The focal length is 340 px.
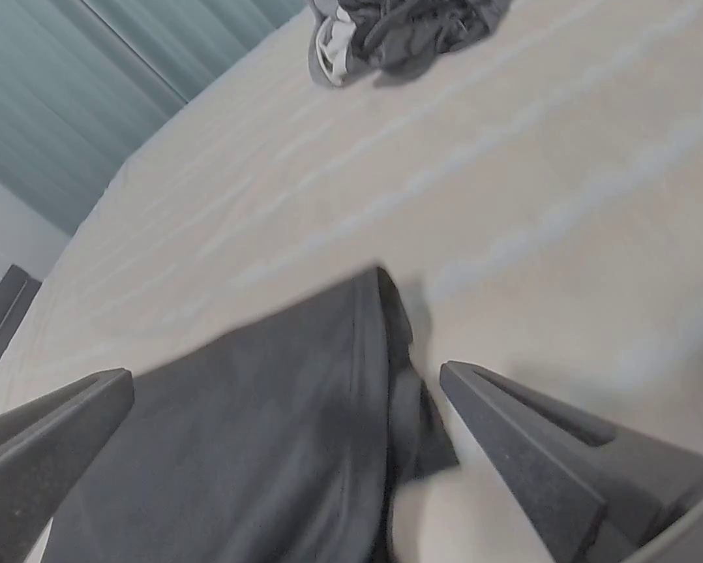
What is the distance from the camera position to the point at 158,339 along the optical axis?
0.289 m

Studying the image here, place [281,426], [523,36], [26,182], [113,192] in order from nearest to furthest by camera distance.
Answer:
[281,426]
[523,36]
[113,192]
[26,182]

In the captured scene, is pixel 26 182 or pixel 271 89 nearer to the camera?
pixel 271 89

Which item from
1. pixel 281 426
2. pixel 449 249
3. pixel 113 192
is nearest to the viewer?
pixel 281 426

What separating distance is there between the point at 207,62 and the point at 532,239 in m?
1.648

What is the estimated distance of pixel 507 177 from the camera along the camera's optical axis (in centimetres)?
18.0

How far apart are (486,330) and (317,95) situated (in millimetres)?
366

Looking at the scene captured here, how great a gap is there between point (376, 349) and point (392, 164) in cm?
14.5

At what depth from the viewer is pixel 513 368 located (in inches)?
5.39

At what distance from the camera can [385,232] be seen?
0.694 feet

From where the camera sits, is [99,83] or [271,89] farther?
[99,83]

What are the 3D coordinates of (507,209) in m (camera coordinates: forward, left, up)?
(0.172, -0.082, 0.034)

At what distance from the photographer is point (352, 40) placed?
0.876ft

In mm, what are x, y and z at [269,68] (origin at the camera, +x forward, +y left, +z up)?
(651, 174, 478)

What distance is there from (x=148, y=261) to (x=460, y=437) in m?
0.424

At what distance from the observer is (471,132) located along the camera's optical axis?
0.212 metres

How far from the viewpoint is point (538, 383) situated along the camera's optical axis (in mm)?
129

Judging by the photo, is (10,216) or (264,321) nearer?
(264,321)

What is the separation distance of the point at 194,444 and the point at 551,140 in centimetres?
26.6

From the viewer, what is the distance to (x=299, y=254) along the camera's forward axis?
24.6 cm

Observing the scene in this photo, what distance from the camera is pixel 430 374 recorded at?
0.155m

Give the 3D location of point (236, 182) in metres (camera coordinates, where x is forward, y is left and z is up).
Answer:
(0.380, 0.138, 0.118)

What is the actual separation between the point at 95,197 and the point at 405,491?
2436mm
